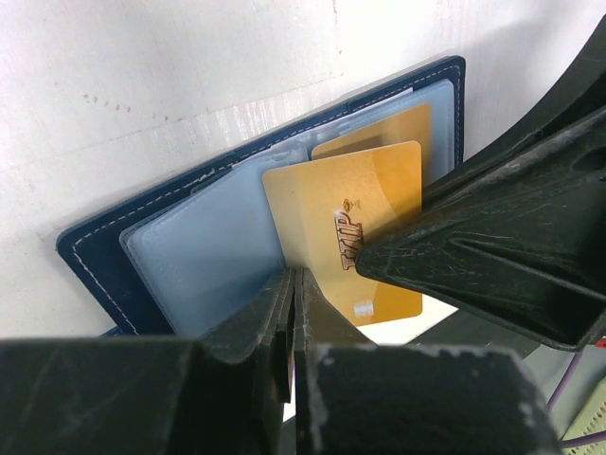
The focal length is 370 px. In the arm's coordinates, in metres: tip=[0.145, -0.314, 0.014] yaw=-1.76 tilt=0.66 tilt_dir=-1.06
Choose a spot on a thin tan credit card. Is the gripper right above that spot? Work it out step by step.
Thin tan credit card: pixel (331, 204)
Going straight down, the gripper lands at: (289, 264)
Offset right in the picture ≈ 0.011 m
Offset up in the picture ≈ 0.029 m
Picture right, in the arm's axes = (cos(yaw), sin(yaw)) = (cos(-1.76), sin(-1.76)) = (-0.188, -0.982)
Picture up, in the arm's axes = (-sin(yaw), cos(yaw)) = (0.982, -0.188)
Move = offset right * picture right + offset up * picture up = 0.011 * (-0.188, -0.982) + 0.029 * (0.982, -0.188) = (0.026, -0.016) m
Goal = tip + move = (0.145, -0.314) + (0.026, -0.016) = (0.171, -0.330) m
Length of the move = sqrt(0.026^2 + (-0.016)^2) = 0.031 m
Lined up (within 0.02 m)? 0.031 >= 0.02, so no
